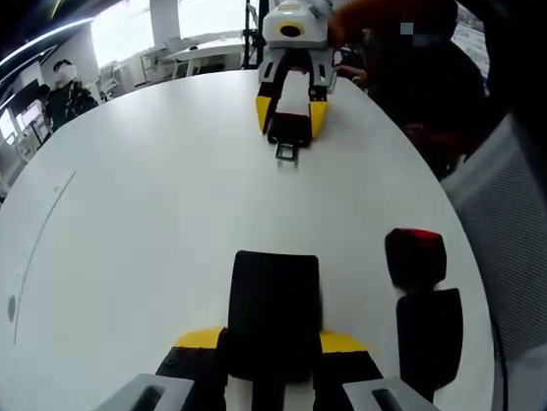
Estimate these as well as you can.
Is the distance from the camera to point (366, 281) smaller than the distance from the camera to point (131, 202)?
Answer: Yes.
I want to know how far point (300, 105) is from the camera.
Answer: Around 33 cm.
How far is point (224, 313) from where the picture was taken?
Answer: Roughly 12 cm from the viewpoint.
